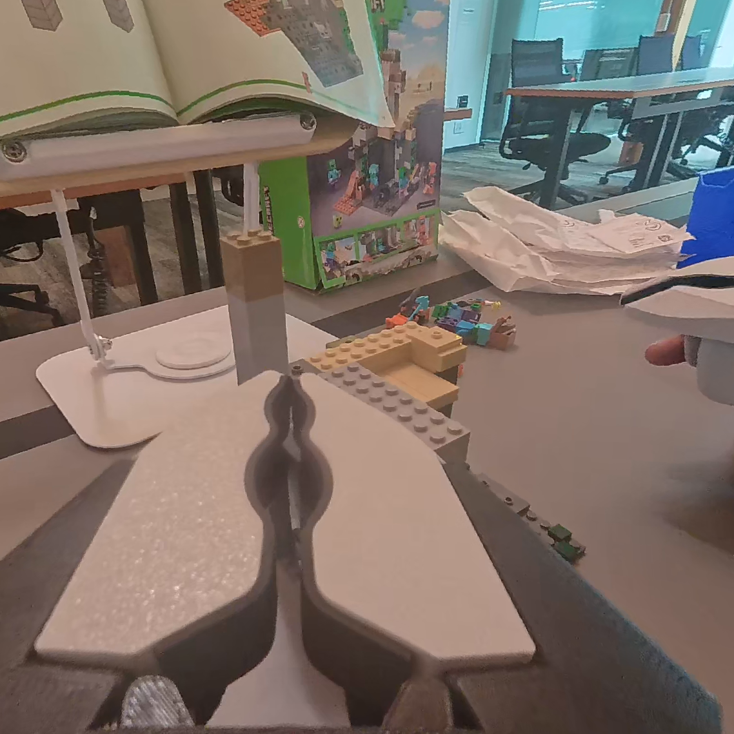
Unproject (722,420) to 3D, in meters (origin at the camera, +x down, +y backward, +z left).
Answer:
(0.039, -0.372, -0.226)

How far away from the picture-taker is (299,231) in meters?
0.544

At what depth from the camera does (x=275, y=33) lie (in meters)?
0.344

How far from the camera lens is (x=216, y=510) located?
0.079 metres

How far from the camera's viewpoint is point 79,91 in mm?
271

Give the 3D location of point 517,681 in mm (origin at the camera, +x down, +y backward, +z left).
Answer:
(38, -61, -17)

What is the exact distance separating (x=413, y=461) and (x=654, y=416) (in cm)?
33.1

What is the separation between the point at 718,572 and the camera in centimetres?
25.7

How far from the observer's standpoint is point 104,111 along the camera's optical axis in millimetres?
278

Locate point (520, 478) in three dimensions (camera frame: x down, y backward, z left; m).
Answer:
(0.067, -0.311, -0.085)

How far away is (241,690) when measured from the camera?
0.614ft

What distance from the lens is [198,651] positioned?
0.060m

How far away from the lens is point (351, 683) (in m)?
0.069

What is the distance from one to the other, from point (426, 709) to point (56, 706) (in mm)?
41
